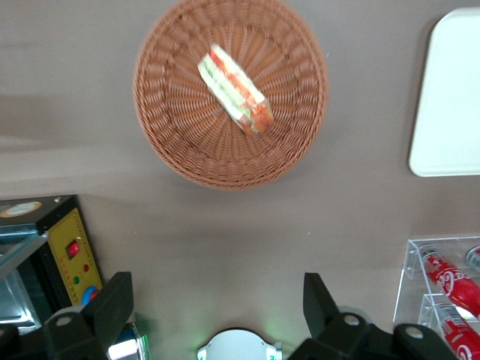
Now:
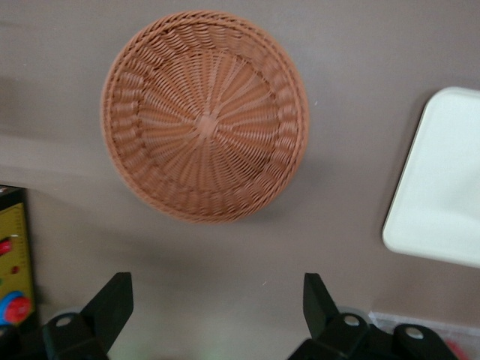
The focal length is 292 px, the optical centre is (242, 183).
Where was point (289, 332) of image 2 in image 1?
[339, 272]
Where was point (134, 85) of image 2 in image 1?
[158, 75]
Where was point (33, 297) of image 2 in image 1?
hidden
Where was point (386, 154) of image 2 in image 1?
[401, 89]
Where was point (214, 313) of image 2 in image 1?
[269, 269]
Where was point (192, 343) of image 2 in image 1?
[253, 301]
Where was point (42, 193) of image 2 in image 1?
[92, 195]
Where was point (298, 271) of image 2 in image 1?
[338, 215]
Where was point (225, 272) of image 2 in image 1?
[272, 231]
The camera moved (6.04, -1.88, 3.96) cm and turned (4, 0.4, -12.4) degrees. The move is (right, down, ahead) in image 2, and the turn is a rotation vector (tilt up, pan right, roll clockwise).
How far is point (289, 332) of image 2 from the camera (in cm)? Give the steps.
Same point in image 1: (339, 272)
Lens distortion: small
Without the rotation = (339, 272) rotated by (-4, -0.4, 12.4) degrees = (315, 314)
Disparity in x = 315 - 289 = 26 px
Pixels from centre = 315 - 242 = 73 px
Depth = (focal length · move right - pixels from centre · move ahead) / disparity = (292 · 6.04 - 73 · 3.96) / 26 = (1763.68 - 289.08) / 26 = 1474.6 / 26 = 56.7 cm
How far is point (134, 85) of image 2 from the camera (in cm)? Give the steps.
Same point in image 1: (158, 75)
Lens distortion: small
Without the rotation = (158, 75) rotated by (-4, -0.4, 12.4) degrees = (180, 82)
Disparity in x = 180 - 134 = 46 px
Pixels from centre = 180 - 242 = -62 px
Depth = (focal length · move right - pixels from centre · move ahead) / disparity = (292 · 6.04 - (-62) · 3.96) / 46 = (1763.68 - (-245.52)) / 46 = 2009.2 / 46 = 43.7 cm
